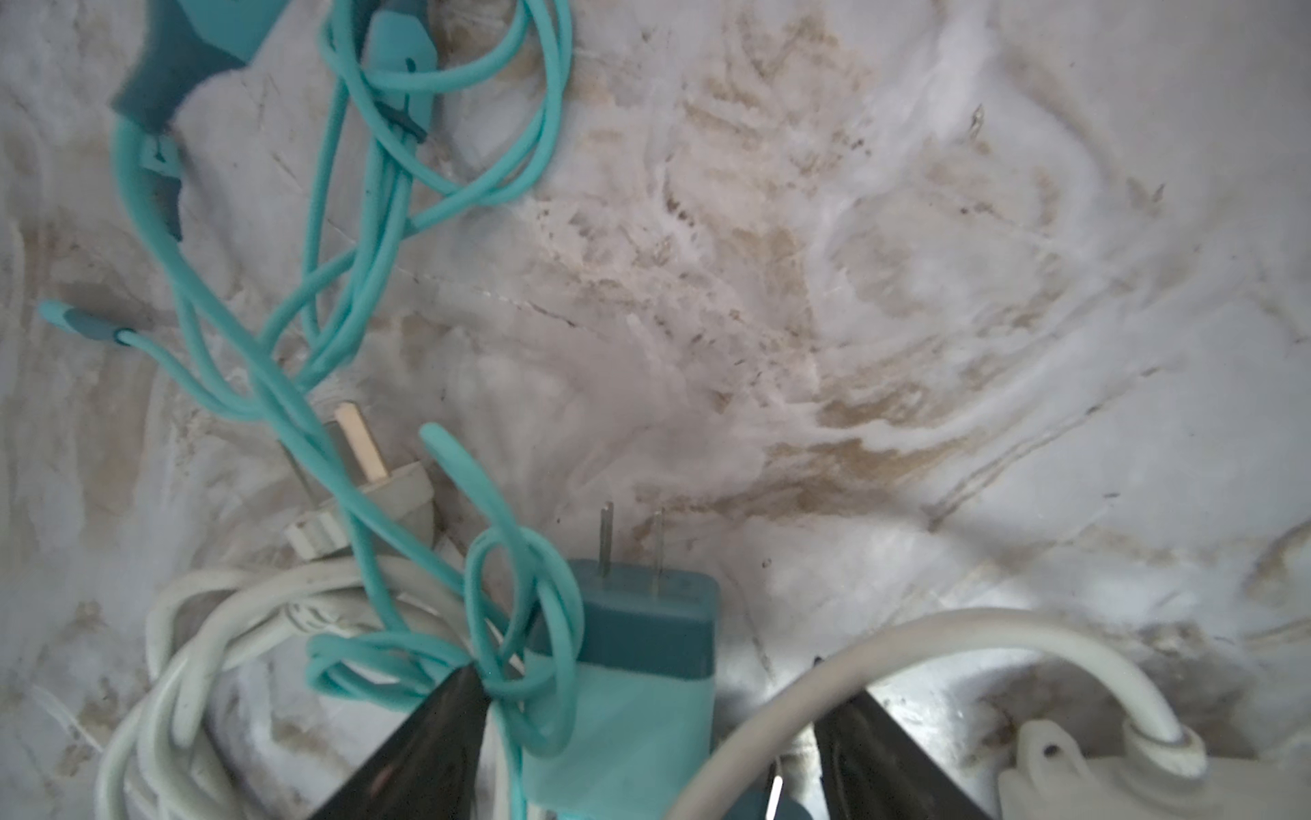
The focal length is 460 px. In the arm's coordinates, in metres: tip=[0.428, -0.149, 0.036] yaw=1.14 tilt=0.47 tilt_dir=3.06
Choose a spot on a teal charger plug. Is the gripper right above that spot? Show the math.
Teal charger plug: pixel (635, 753)
Spot straight below the gripper: (648, 685)
Error right in the picture ≈ -0.002 m
Error up in the picture ≈ -0.011 m
Picture right, in the arm's axes = (cos(yaw), sin(yaw)) = (cos(1.14), sin(1.14)) = (0.418, 0.909)
Picture up, in the arm's axes = (-sin(yaw), cos(yaw)) = (-0.909, 0.418)
Move = error right × picture right + error up × picture up = -0.002 × (0.418, 0.909) + (-0.011) × (-0.909, 0.418) = (0.009, -0.006) m
Target = tip + move = (0.428, -0.149) + (0.009, -0.006) = (0.437, -0.155) m
Distance to move = √(0.009² + (-0.006)²) = 0.011 m
Lined up (within 0.02 m)? 0.011 < 0.02, so yes
